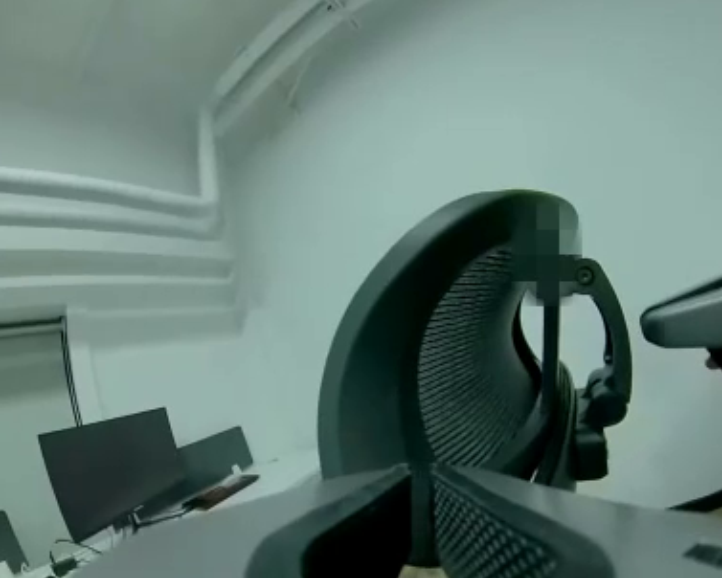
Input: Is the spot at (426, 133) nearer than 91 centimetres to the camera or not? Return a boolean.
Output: false
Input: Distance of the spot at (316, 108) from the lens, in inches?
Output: Estimated at 62.8 inches.
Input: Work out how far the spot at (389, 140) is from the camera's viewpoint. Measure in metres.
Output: Maybe 1.314 metres.
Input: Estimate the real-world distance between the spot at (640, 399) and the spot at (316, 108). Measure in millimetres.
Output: 2108 millimetres or so.
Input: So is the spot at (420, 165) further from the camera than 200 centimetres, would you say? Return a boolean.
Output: false
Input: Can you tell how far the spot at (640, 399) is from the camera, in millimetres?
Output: 669 millimetres from the camera.
